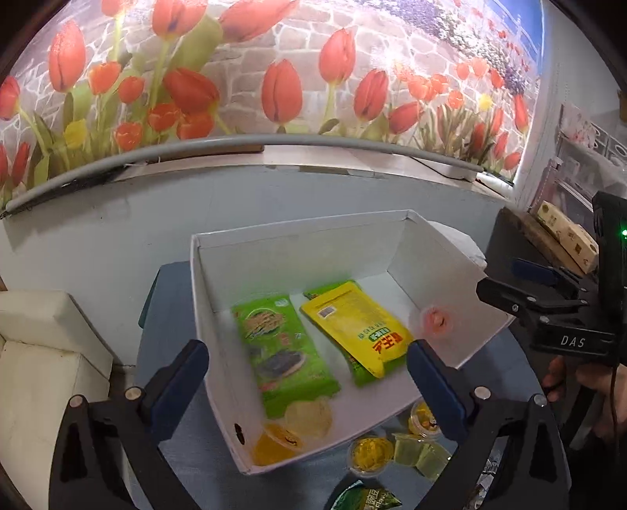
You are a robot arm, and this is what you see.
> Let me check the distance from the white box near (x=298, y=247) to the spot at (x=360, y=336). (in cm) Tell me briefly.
Roughly 12.1cm.
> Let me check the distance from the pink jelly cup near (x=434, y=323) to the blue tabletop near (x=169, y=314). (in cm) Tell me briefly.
Roughly 35.0cm.
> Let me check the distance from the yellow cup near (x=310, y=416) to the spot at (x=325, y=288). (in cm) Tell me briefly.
Roughly 17.5cm.
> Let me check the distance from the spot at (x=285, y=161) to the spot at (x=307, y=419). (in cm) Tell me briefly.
Roughly 38.2cm.
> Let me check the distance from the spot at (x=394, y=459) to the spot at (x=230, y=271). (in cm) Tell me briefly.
Roughly 26.8cm.
